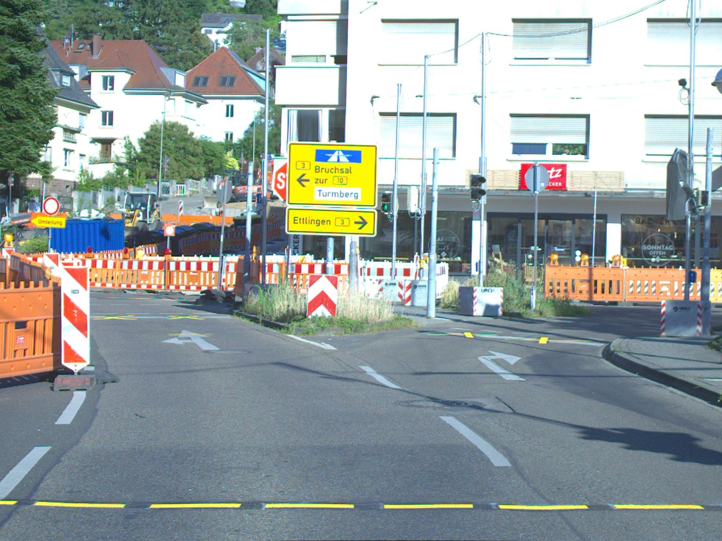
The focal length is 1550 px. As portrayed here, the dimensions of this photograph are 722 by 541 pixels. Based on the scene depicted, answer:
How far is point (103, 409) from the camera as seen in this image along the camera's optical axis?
558 inches

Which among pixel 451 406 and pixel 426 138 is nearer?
pixel 451 406

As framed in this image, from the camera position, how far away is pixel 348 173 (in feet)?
95.5

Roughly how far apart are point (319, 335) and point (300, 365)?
629 centimetres

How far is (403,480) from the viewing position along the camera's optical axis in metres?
10.1

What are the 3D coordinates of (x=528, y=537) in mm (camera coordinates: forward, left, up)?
(8245, -896, -1415)

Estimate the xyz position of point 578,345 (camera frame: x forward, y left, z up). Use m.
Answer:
(24.71, -3.48, -1.19)

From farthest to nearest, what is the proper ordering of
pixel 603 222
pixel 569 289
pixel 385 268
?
pixel 603 222, pixel 385 268, pixel 569 289

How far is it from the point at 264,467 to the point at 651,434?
3.80 meters

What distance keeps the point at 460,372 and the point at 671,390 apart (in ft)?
10.1

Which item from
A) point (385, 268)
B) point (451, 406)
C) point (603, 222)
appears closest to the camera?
point (451, 406)

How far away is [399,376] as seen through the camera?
18.7 m

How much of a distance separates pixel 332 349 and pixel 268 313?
334 inches

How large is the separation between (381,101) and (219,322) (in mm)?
21348

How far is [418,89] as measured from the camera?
4937 centimetres

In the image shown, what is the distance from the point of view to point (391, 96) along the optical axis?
162 ft

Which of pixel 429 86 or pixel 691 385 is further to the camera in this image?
pixel 429 86

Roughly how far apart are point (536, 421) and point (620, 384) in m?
4.49

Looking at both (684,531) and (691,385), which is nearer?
(684,531)

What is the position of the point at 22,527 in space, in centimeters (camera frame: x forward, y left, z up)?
(838, 183, -138)

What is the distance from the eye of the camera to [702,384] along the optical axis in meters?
16.9

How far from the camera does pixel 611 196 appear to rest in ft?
153

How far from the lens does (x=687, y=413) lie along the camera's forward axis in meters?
14.6
